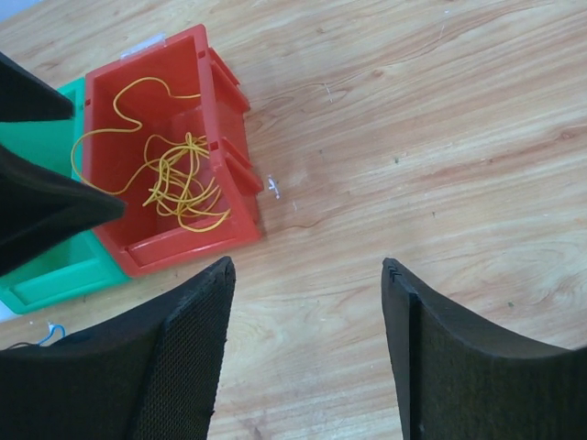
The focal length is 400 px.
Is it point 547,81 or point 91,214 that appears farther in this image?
point 547,81

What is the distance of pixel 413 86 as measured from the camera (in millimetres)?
328

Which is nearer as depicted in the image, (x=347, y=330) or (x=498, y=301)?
(x=498, y=301)

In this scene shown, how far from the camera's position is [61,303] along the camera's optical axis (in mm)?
396

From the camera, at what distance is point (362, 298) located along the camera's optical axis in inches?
11.40

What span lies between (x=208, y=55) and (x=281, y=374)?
0.831 feet

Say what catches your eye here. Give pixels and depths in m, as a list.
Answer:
- red bin (188, 243): 0.315 m

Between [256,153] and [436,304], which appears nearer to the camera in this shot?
[436,304]

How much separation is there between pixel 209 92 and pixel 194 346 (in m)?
0.240

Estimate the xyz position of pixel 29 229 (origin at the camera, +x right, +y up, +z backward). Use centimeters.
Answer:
(-13.2, -0.5, -20.9)

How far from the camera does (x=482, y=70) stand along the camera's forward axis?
0.309 meters

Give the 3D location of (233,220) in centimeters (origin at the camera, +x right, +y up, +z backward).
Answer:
(-4.4, 0.0, -29.8)

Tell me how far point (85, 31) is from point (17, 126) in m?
0.206

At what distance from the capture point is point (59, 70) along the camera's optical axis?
52.1cm

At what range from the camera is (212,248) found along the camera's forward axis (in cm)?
31.6

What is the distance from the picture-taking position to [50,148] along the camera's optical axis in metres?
0.426

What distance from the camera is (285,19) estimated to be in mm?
405

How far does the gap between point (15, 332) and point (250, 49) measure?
367 mm
